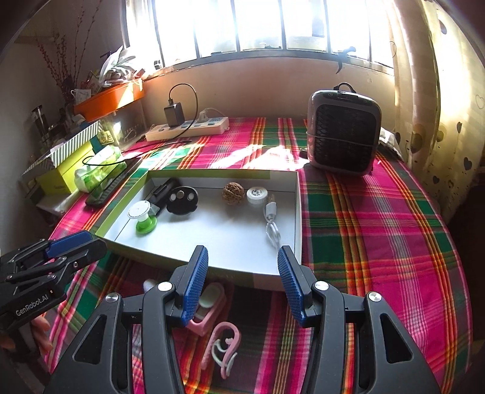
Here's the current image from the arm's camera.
- nearer the camera? the pink case at (209, 306) or the white round cap at (257, 195)
- The pink case
- How wide must the gripper open to fit around the white round cap at (257, 195)? Give it in centimeters.
- 2.5 cm
- Check whether the width of the brown walnut-like ball at (233, 193) is under 4 cm. (Y/N)
- Y
- What's the camera depth reading for the shallow white box at (212, 174)? Give it in centimeters.
- 26.6 cm
- Depth-wise, which is further back, the pink hook at (224, 348) or the green spool at (143, 217)?
- The green spool
